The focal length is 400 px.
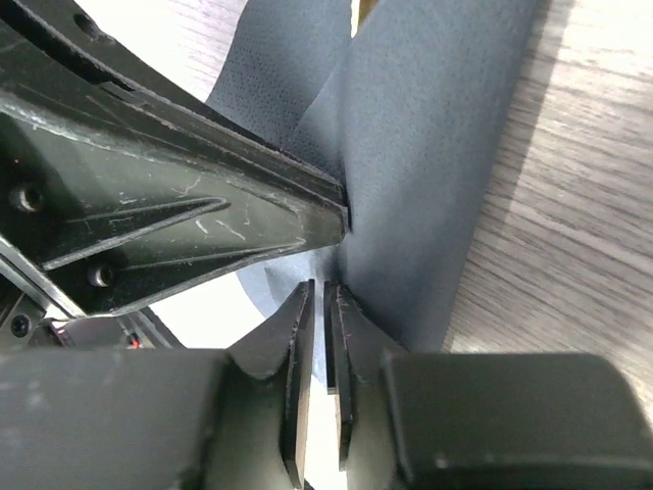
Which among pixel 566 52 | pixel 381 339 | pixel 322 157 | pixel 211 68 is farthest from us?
pixel 211 68

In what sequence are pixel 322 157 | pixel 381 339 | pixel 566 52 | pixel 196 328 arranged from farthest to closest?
pixel 196 328 > pixel 322 157 > pixel 381 339 > pixel 566 52

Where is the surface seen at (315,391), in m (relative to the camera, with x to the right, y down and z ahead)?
(-0.006, 0.077, 0.210)

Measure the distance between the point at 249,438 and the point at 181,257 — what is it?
0.254 ft

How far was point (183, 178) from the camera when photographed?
97 mm

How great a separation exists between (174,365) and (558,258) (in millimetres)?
84

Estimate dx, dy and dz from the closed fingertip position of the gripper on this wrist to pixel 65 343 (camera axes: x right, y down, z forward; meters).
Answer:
(-0.280, 0.089, 0.278)

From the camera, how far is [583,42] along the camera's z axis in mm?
68

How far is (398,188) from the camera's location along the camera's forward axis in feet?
0.35

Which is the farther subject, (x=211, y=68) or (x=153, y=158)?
(x=211, y=68)

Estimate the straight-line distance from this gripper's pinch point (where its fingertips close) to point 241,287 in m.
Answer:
0.08

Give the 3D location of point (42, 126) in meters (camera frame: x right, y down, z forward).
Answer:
(-0.056, -0.023, 0.078)

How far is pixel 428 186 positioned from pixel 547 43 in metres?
0.04

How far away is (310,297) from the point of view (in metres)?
0.14

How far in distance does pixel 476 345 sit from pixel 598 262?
0.146 ft

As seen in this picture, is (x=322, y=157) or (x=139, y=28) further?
(x=139, y=28)

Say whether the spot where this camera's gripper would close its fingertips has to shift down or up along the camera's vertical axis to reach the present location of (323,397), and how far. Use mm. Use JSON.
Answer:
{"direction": "down", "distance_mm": 61}

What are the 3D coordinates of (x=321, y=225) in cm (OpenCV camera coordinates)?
(-0.2, -0.6, 11.5)

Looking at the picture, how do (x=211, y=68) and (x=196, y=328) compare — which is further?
(x=196, y=328)

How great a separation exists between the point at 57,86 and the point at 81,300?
2.31 inches

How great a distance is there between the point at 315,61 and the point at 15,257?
9.1cm

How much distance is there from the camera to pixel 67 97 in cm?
8.1

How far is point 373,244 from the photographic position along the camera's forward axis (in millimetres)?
121

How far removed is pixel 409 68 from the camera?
0.09 metres

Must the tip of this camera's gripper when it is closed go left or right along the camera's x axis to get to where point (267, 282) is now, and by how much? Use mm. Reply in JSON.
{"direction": "left", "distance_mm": 26}

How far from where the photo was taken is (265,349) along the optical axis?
8.3 centimetres

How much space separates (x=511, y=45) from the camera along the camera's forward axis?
0.241ft
